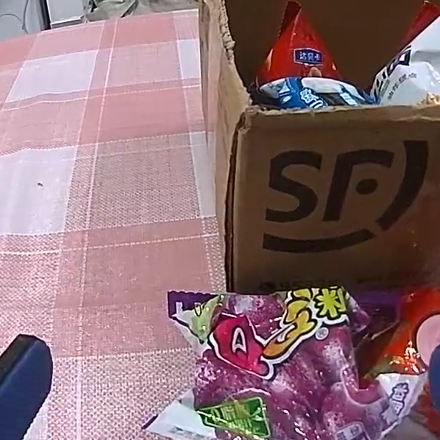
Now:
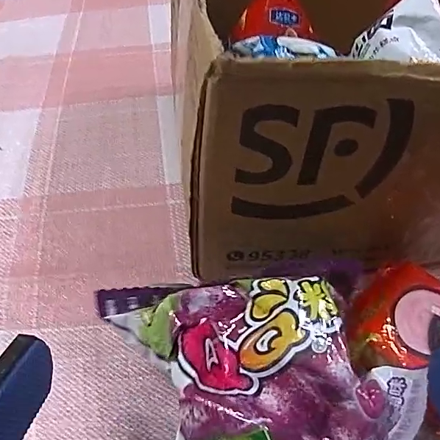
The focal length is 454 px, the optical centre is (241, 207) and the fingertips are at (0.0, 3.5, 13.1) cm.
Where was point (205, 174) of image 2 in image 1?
[238, 215]
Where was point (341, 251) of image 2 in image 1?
[365, 280]
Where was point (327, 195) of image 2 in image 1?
[350, 229]
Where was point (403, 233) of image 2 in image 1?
[423, 262]
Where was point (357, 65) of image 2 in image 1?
[373, 112]
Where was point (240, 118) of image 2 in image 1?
[268, 164]
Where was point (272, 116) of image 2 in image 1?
[297, 161]
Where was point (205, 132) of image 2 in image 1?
[237, 177]
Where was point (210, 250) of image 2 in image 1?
[244, 282]
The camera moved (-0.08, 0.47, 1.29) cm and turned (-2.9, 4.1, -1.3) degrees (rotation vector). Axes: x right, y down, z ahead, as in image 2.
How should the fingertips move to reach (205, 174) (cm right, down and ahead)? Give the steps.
In image 1: (238, 215)
Lens distortion: small
With the camera's turn undone = (238, 215) rotated by (2.9, -4.1, 1.3) degrees = (206, 192)
Disparity in y = 192 - 174 = 18 px
Pixels from centre = 192 - 207 = -15 px
Depth = (focal length · move down - pixels from centre · move ahead) / disparity = (454 · 0.47 - (-15) · 1.29) / 18 = (213.38 - (-19.35)) / 18 = 232.73 / 18 = 12.9 cm
Right of the camera = (x - centre x) · depth / focal length = (205 - 241) · 12.9 / 454 = -1.0 cm
Down from the camera = (y - centre y) · depth / focal length = (174 - 207) · 12.9 / 454 = -0.9 cm
From the fingertips = (right, down, depth) - fingertips = (-1.0, -0.9, 12.9) - (0.0, 3.5, 13.1) = (-1.0, -4.4, -0.2) cm
Between the fingers? no
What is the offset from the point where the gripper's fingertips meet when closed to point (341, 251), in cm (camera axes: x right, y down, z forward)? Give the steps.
In image 1: (365, 280)
Lens distortion: too large to triangulate
Depth by eye ≈ 17.4 cm
Right of the camera = (x - centre x) · depth / focal length = (341 - 241) · 17.4 / 454 = 3.8 cm
Down from the camera = (y - centre y) · depth / focal length = (251 - 207) · 17.4 / 454 = 1.7 cm
From the fingertips = (right, down, depth) - fingertips = (3.8, 1.7, 17.4) - (0.0, 3.5, 13.1) = (3.8, -1.8, 4.3) cm
Between the fingers? no
